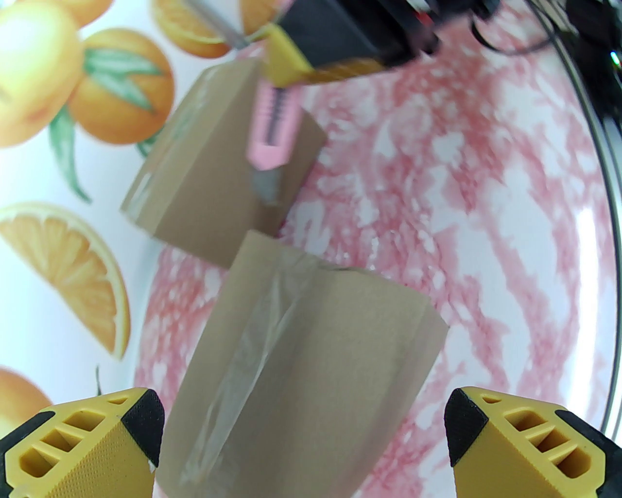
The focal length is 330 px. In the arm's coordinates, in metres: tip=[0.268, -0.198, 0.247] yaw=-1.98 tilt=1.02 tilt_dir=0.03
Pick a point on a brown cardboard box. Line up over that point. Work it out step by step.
Brown cardboard box: pixel (314, 357)
Going straight down, the gripper lands at: (377, 391)
Offset right in the picture ≈ -0.034 m
Offset up in the picture ≈ 0.020 m
Picture right, in the arm's axes = (cos(yaw), sin(yaw)) = (cos(-1.98), sin(-1.98)) = (-0.398, -0.917)
Picture up, in the arm's axes = (-sin(yaw), cos(yaw)) = (0.917, -0.398)
Move = offset right · picture right + offset up · picture up = -0.034 · (-0.398, -0.917) + 0.020 · (0.917, -0.398) = (0.032, 0.023) m
New position = tip + move = (0.268, -0.198) + (0.032, 0.023) = (0.300, -0.175) m
Length of the move = √(0.032² + 0.023²) = 0.039 m
Lined up already (within 0.02 m)? 0.039 ≥ 0.02, so no
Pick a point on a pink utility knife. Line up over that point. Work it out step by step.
Pink utility knife: pixel (275, 127)
Going straight down, the gripper lands at: (377, 391)
Offset right in the picture ≈ -0.030 m
Offset up in the picture ≈ 0.149 m
Picture right, in the arm's axes = (cos(yaw), sin(yaw)) = (cos(-1.98), sin(-1.98)) = (-0.398, -0.917)
Picture up, in the arm's axes = (-sin(yaw), cos(yaw)) = (0.917, -0.398)
Move = offset right · picture right + offset up · picture up = -0.030 · (-0.398, -0.917) + 0.149 · (0.917, -0.398) = (0.149, -0.032) m
New position = tip + move = (0.268, -0.198) + (0.149, -0.032) = (0.417, -0.230) m
Length of the move = √(0.149² + (-0.032)²) = 0.152 m
Lined up already (within 0.02 m)? 0.152 ≥ 0.02, so no
